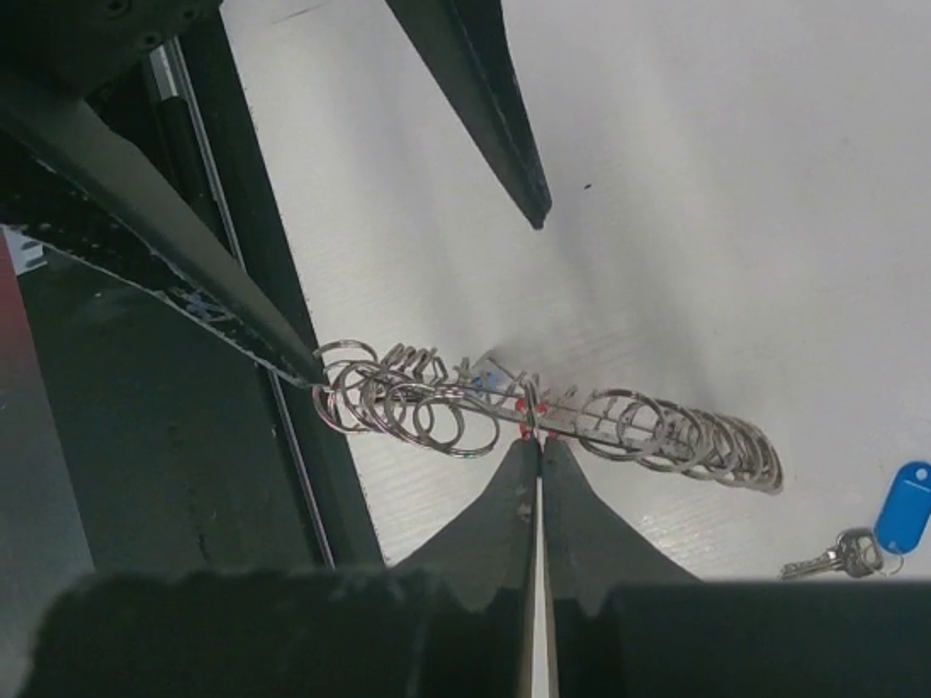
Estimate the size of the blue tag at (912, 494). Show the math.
Real size ≈ 4.8 cm
Edge pixels: (889, 551), (926, 463)
Size in pixels = √((926 - 889)² + (551 - 463)²) = 95 px
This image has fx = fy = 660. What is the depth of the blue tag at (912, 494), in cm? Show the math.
Depth = focal length × real size / size in pixels = 660 × 4.8 / 95 = 33.3 cm
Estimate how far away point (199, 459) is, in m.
0.375
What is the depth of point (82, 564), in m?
0.380
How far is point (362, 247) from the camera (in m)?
0.371
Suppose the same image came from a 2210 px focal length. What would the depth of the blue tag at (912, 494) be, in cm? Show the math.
Depth = focal length × real size / size in pixels = 2210 × 4.8 / 95 = 111.7 cm
